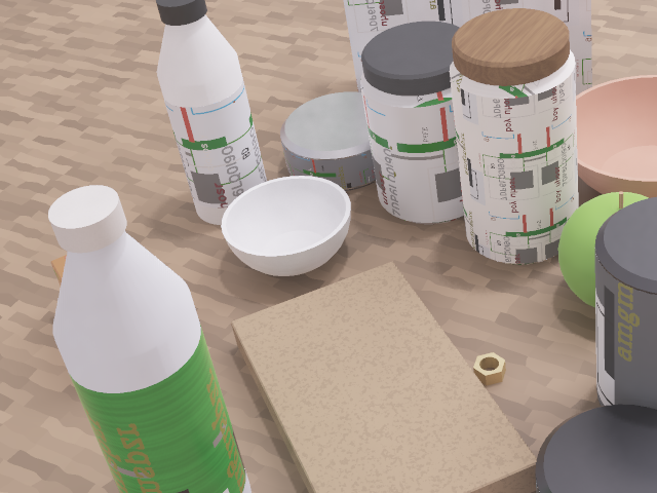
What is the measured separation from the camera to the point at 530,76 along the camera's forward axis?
61.4 centimetres

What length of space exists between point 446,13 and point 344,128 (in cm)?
11.0

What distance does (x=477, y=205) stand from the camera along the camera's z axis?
68.1cm

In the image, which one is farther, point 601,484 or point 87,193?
point 601,484

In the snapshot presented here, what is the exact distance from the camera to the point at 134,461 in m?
0.525

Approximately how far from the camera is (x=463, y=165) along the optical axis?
67.5cm

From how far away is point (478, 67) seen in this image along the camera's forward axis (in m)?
0.617

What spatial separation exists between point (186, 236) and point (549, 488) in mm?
350

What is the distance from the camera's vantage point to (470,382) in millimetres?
600

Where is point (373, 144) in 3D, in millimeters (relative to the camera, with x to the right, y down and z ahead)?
(29, -67, 729)

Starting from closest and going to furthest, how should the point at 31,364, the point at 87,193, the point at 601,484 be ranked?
the point at 87,193, the point at 601,484, the point at 31,364

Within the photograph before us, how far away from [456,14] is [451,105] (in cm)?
13.4

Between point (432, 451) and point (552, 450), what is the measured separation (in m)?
0.063

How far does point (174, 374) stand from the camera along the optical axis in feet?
1.642

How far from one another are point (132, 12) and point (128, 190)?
0.303 metres

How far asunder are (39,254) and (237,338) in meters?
0.202

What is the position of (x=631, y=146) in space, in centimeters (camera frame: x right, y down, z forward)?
(21.0, -6.9, 77.1)

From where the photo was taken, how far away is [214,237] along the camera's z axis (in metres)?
0.773

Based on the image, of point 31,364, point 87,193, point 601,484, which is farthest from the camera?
point 31,364

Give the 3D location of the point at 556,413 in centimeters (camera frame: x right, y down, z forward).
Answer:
(12.3, 9.0, 60.1)

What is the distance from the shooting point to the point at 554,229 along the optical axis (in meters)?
0.680
